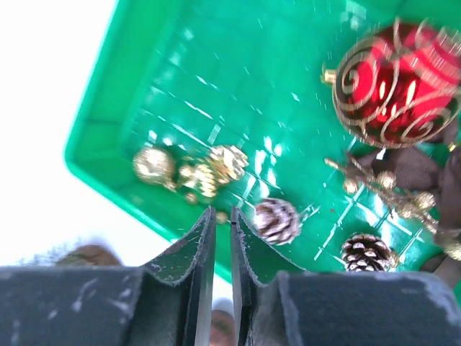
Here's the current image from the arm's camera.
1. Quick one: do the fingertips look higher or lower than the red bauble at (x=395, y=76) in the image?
Lower
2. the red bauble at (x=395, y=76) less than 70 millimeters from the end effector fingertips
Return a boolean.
False
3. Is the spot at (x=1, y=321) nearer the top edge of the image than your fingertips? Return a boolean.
False
